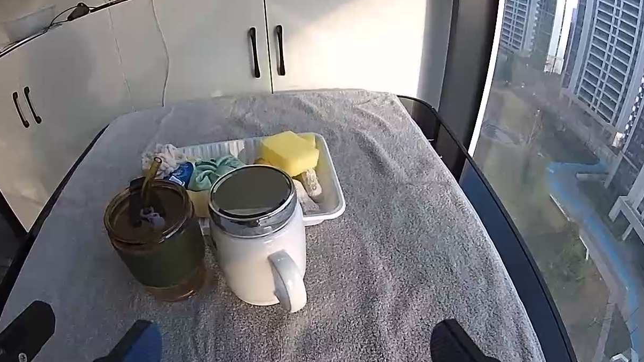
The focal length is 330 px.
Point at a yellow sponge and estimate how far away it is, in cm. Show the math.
Pixel: (286, 151)
Edge pixels: (265, 138), (314, 167)
Apparent span = √((314 - 265)² + (167 - 138)²) = 57 px
True span ≈ 7.6 cm
Distance = focal length · true span / apparent span = 330 · 7.6 / 57 = 44.0 cm
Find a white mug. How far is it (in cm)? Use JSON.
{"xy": [256, 213], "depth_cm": 25.2}
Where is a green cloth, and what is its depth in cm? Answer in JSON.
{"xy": [208, 170], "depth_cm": 42.4}
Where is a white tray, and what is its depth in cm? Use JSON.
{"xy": [247, 151], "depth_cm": 50.6}
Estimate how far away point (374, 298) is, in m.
0.32
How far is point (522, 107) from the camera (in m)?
0.74
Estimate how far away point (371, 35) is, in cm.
67.4
